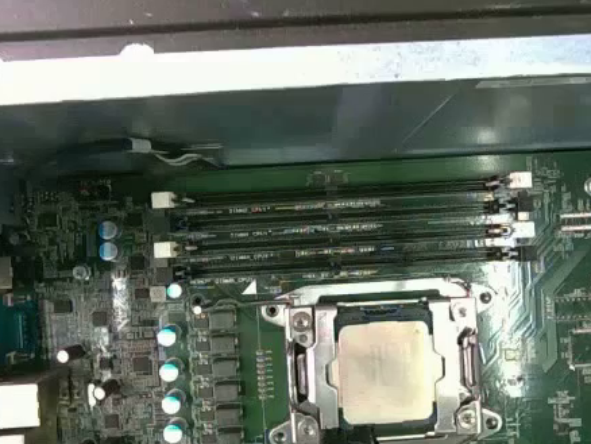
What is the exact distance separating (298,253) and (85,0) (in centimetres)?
16.1

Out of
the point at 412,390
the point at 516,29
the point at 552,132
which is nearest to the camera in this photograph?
the point at 516,29

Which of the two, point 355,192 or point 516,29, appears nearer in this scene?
point 516,29

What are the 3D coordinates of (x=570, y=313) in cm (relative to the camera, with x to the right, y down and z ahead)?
(12.4, 4.1, 23.5)

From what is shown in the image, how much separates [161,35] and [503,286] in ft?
0.644

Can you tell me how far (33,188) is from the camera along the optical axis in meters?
0.239

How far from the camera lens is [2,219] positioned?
0.191m

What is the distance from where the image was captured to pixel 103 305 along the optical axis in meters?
0.237

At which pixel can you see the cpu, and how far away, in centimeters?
[387, 370], 22.6 centimeters

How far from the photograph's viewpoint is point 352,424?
0.742 ft

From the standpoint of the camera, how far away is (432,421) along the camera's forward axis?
227mm

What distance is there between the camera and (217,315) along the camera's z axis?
0.229m

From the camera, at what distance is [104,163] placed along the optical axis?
8.43 inches

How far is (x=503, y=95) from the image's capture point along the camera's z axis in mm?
142

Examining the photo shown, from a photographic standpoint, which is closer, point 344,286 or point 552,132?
point 552,132

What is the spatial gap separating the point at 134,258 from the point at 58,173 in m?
0.047

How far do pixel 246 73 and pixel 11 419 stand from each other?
0.606ft

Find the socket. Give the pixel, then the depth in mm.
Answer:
(300, 378), 229 mm

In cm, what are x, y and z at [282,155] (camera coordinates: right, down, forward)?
(-0.5, -2.6, 21.6)
